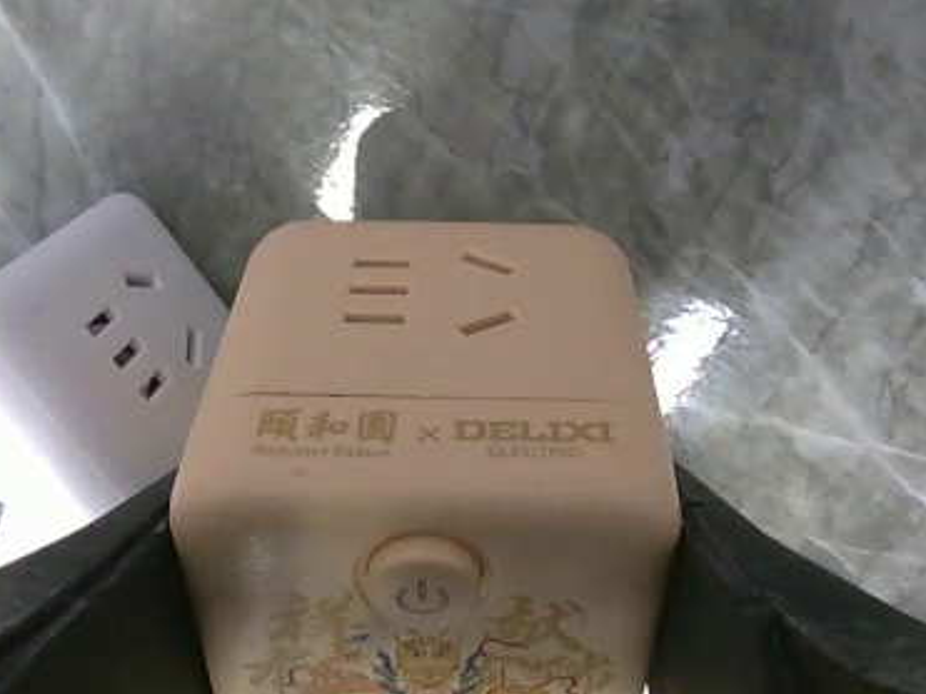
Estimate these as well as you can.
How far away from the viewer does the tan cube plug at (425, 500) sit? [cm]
10.1
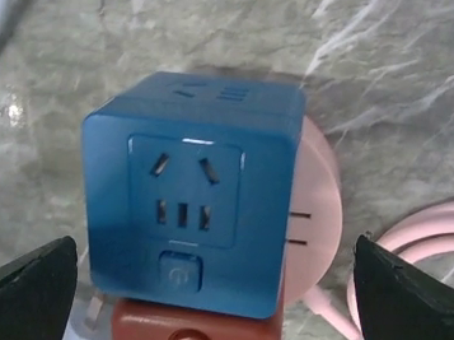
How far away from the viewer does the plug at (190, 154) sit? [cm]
13.3
